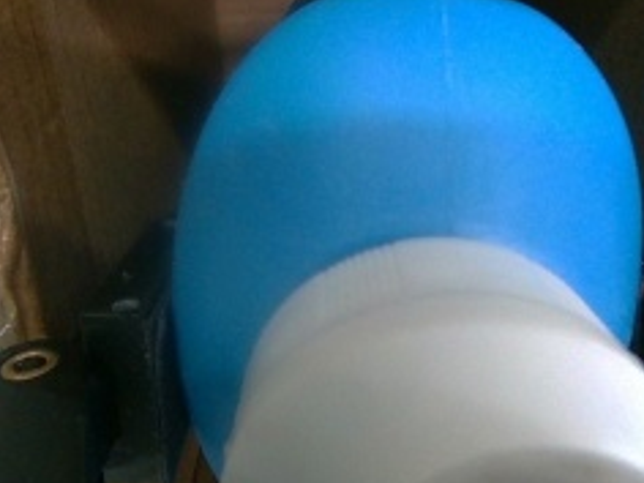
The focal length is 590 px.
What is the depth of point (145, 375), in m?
0.073
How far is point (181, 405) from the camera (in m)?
0.082
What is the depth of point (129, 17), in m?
0.102
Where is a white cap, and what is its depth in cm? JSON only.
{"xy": [451, 410], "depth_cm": 4.5}
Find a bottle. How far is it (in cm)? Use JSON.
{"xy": [413, 222], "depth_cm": 6.8}
